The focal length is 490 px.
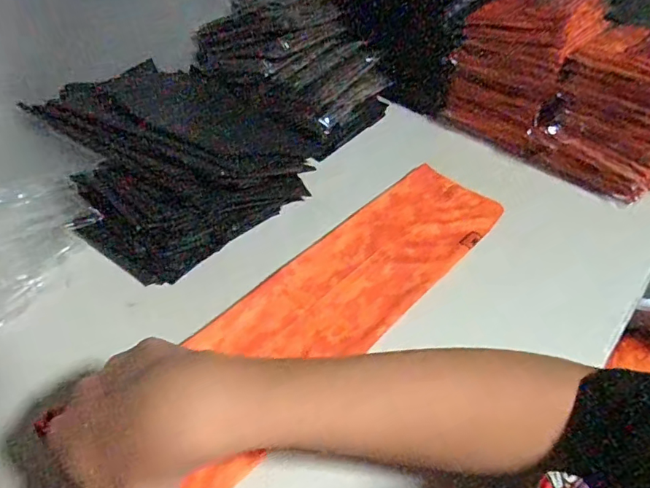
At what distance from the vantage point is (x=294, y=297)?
1.496 feet

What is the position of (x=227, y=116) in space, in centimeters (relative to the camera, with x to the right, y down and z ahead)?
(-11.4, -15.0, 56.9)

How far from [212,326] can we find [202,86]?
324 mm

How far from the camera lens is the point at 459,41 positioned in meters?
0.612

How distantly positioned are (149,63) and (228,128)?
163mm

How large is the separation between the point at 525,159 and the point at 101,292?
52.4 centimetres

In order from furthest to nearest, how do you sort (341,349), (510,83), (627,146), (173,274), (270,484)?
(510,83) > (627,146) > (173,274) > (341,349) > (270,484)

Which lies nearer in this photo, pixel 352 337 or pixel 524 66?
pixel 352 337

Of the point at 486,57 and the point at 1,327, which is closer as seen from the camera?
the point at 1,327

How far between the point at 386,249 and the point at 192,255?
198 millimetres

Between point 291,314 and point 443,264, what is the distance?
0.541ft

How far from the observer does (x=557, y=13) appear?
0.536 meters

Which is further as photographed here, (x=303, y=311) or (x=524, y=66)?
(x=524, y=66)

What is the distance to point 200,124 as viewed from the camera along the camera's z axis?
0.557 metres

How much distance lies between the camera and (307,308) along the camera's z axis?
17.72 inches

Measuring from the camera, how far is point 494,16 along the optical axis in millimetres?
584

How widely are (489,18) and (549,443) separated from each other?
49.5 cm

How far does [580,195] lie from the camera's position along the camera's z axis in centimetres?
59.6

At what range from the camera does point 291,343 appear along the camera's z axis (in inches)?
16.49

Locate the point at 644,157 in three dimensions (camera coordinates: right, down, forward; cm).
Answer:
(35.1, -9.5, 53.5)

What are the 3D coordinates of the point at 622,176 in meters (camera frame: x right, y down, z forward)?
(0.340, -0.077, 0.555)

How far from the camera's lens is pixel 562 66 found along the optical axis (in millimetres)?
544

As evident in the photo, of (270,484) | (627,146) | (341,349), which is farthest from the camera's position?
(627,146)
